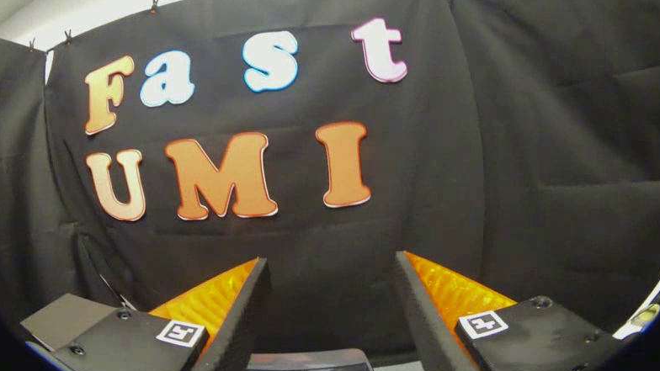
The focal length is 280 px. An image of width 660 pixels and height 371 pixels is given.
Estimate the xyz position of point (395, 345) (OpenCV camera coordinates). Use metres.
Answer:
(0.299, 0.877, 1.065)

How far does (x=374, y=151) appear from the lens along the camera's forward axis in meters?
0.949

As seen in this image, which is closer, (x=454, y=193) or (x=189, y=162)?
(x=189, y=162)

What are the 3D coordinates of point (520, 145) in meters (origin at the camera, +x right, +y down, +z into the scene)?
(0.721, -0.145, 0.854)

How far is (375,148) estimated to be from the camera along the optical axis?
37.36 inches

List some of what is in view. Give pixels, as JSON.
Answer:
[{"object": "small square black-and-white coded marker", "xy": [179, 334]}]

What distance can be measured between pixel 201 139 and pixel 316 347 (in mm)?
1118

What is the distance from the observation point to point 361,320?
1032 millimetres

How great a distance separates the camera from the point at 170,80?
865 mm

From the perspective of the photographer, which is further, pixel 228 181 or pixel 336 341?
pixel 336 341

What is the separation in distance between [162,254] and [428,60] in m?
1.420

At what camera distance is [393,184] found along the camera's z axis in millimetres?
964

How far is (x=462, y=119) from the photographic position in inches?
38.61

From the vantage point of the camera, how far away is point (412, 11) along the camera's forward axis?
931 mm

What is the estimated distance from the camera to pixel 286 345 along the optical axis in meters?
1.037

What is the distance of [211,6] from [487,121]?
4.243ft

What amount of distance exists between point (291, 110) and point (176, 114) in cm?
44.2
